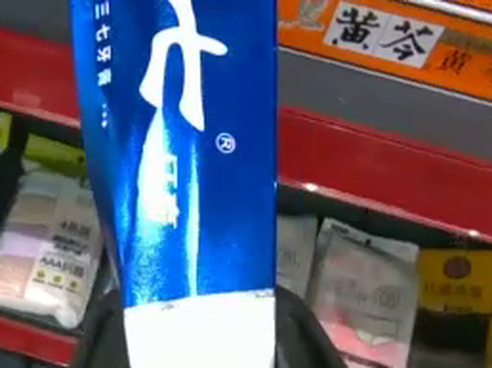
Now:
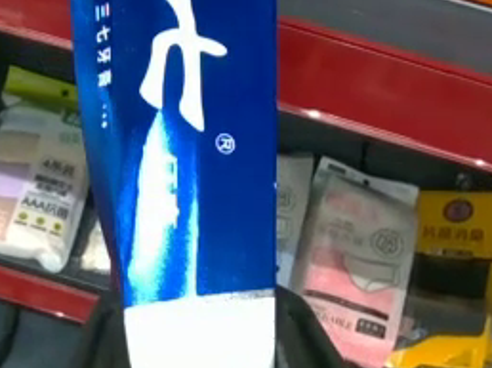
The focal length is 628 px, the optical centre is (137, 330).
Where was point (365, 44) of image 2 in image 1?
[360, 130]
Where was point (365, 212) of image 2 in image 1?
[367, 270]
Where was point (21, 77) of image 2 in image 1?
[40, 144]
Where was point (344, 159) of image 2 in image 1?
[346, 219]
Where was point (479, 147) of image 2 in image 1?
[468, 219]
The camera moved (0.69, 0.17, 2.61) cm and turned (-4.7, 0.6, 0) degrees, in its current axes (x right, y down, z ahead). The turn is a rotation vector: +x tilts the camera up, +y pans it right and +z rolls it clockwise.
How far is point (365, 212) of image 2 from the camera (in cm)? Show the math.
Same point in image 1: (367, 270)
Lens distortion: small
With the camera's turn undone = (367, 270) rotated by (4.7, -0.6, 0) degrees = (362, 218)
Disparity in y = 218 - 212 = 6 px, too small to triangulate
Estimated depth ≈ 70.2 cm
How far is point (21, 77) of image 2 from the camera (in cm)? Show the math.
Same point in image 1: (40, 144)
Lens distortion: small
With the camera's turn undone = (40, 144) rotated by (4.7, -0.6, 0) degrees = (30, 86)
Disparity in x = 30 - 21 = 9 px, too small to triangulate
Estimated depth ≈ 74.6 cm
